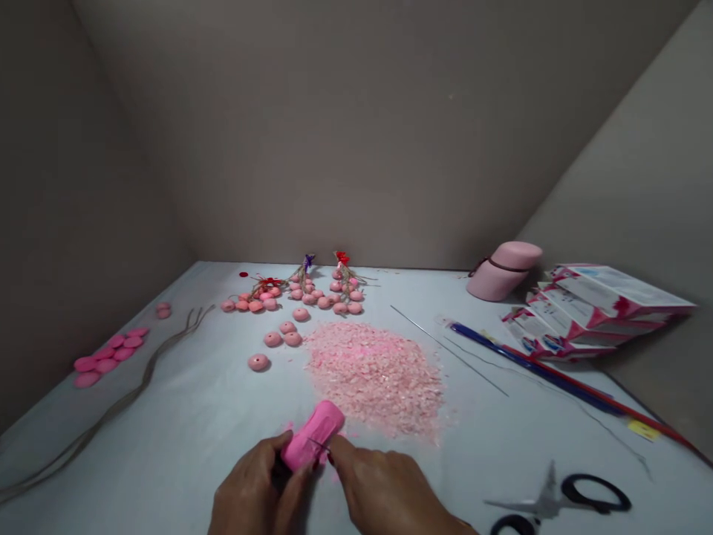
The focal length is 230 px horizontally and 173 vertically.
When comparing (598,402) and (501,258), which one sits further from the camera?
(501,258)

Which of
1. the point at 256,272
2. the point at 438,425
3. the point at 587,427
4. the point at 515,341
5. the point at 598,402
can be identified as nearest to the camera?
the point at 438,425

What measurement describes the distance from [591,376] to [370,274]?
42.1 centimetres

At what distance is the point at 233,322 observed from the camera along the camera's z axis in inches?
15.81

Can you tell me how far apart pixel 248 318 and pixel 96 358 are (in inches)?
9.26

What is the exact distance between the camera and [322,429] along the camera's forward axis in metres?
0.258

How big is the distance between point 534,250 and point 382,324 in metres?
0.339

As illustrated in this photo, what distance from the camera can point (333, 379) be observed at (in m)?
0.327

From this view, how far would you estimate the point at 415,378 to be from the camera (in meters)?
0.346

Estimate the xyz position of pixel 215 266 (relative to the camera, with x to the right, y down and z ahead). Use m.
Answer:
(-0.375, -0.004, 0.558)

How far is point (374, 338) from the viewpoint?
1.305 ft

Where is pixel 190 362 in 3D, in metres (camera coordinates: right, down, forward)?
(-0.256, 0.197, 0.316)

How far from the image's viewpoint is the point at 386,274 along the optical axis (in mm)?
617

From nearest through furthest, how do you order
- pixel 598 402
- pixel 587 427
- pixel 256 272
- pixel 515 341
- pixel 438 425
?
pixel 438 425 → pixel 587 427 → pixel 598 402 → pixel 515 341 → pixel 256 272

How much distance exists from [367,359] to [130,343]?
38.6cm

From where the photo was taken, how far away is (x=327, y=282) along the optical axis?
0.554 m

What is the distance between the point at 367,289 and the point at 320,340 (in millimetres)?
207

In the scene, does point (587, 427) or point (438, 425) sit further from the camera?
point (587, 427)

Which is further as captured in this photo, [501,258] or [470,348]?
[501,258]

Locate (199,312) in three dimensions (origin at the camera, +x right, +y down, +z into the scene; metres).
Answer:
(-0.309, 0.119, 0.407)

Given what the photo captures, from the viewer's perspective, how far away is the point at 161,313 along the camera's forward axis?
0.388 meters

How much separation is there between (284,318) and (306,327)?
53 mm

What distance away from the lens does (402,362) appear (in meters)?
0.359
